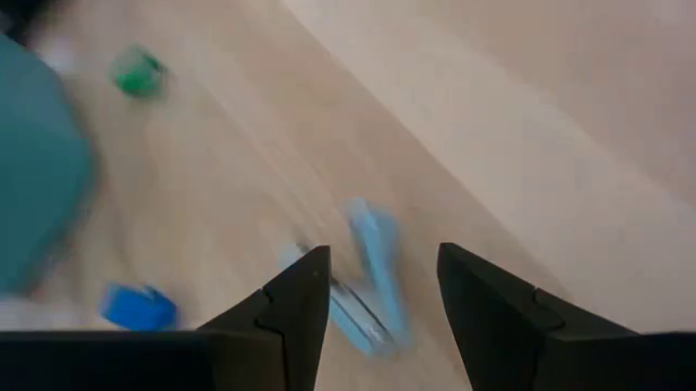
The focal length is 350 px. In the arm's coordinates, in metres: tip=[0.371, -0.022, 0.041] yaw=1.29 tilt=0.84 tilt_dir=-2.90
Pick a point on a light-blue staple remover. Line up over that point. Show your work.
Light-blue staple remover: at (386, 273)
Spot straight below the gripper: (428, 273)
Error right in the image ≈ -0.018 m
Error up in the image ≈ 0.001 m
Image right, in the arm's axes = (cos(yaw), sin(yaw)) = (cos(1.29), sin(1.29)) = (0.277, 0.961)
Image up, in the arm's axes = (-sin(yaw), cos(yaw)) = (-0.961, 0.277)
Move = error right × image right + error up × image up = -0.018 × (0.277, 0.961) + 0.001 × (-0.961, 0.277) = (-0.006, -0.017) m
Goal = tip + move = (0.371, -0.022) + (-0.006, -0.017) = (0.365, -0.039) m
Distance to move = √((-0.006)² + (-0.017)²) = 0.018 m
Lined up already (within 0.02 m)? 0.018 < 0.02, so yes
